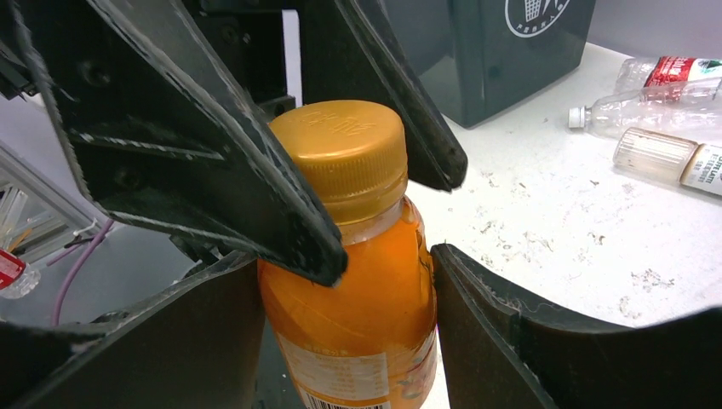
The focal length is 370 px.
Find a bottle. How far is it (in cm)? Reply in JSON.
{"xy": [680, 161], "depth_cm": 43.5}
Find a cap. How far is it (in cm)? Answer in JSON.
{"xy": [341, 140], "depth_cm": 9.0}
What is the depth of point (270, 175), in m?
0.077
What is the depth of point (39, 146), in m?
0.612
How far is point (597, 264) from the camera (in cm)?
42.7
